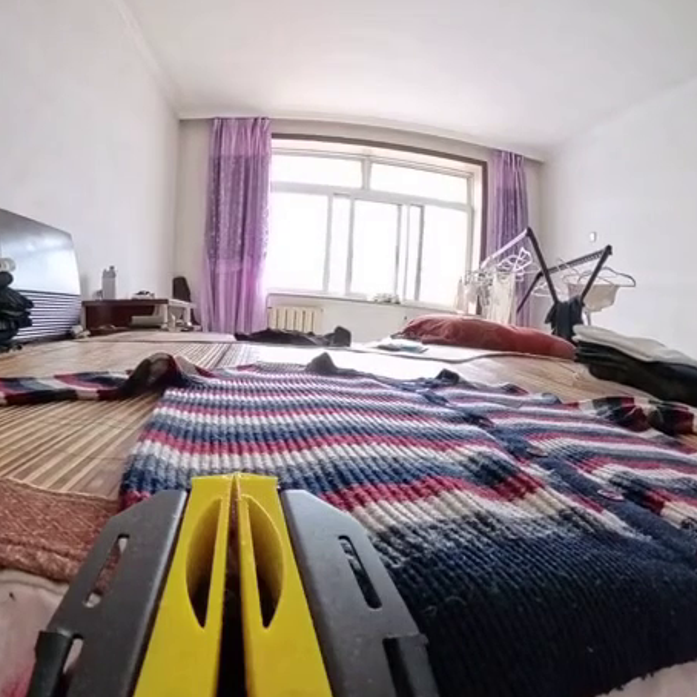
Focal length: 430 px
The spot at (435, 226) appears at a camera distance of 5228 millimetres.
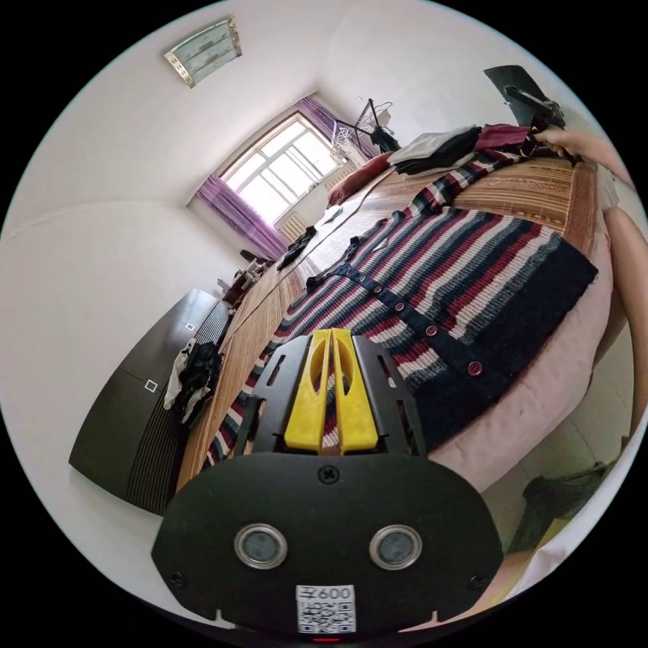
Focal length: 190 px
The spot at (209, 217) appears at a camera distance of 3594 millimetres.
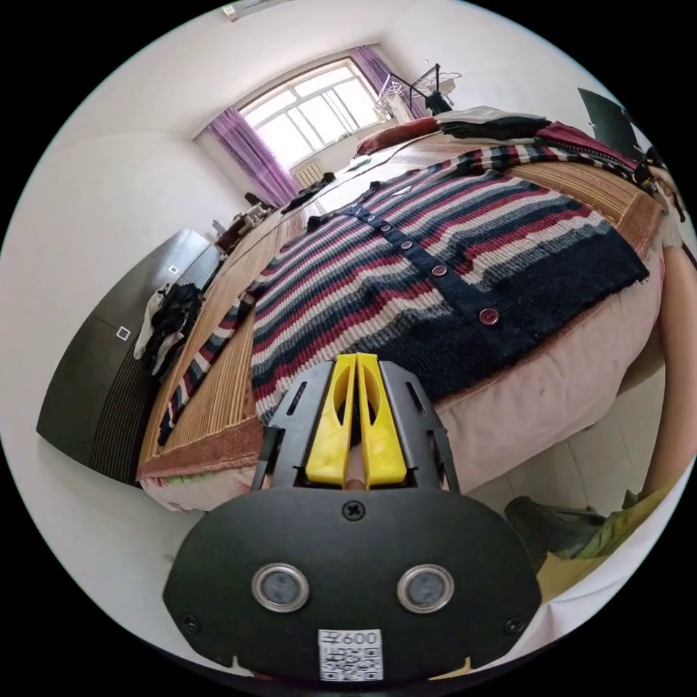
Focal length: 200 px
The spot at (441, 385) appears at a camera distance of 187 millimetres.
